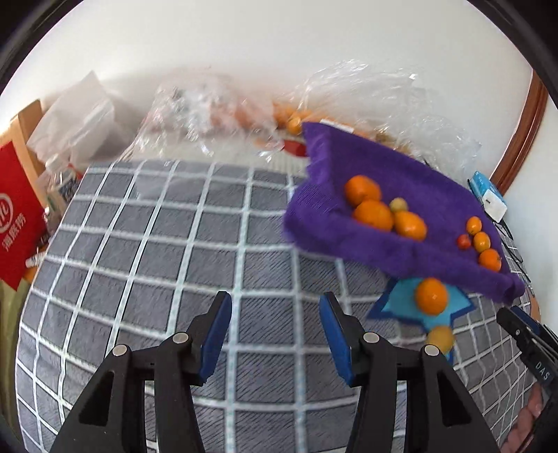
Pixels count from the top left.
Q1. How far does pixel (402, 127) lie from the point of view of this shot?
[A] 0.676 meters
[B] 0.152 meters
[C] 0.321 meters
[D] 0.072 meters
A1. [C]

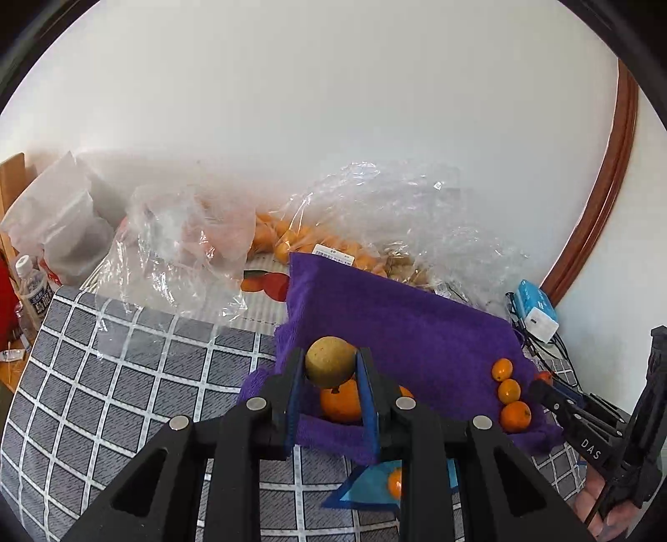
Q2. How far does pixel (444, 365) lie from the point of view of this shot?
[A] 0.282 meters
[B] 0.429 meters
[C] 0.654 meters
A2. [A]

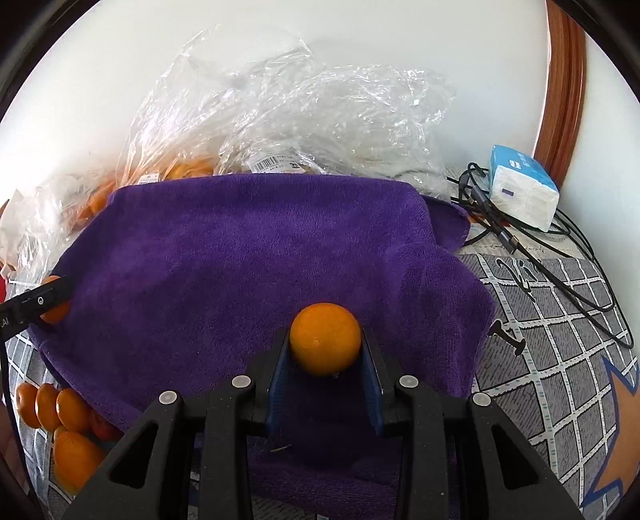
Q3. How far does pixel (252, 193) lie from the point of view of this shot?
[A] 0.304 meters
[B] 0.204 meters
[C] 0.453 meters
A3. [B]

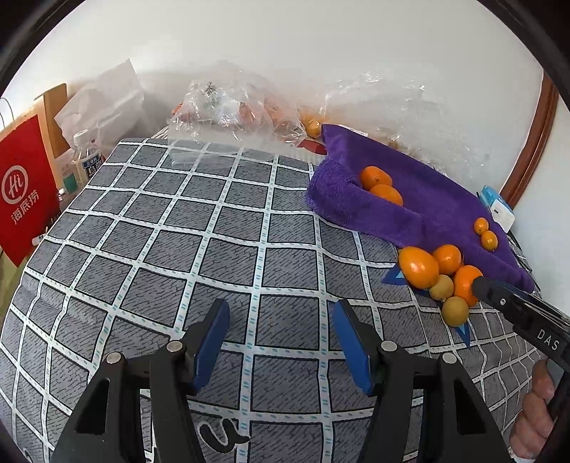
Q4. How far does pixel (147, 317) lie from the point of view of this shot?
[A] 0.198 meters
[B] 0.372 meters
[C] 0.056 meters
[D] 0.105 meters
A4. [D]

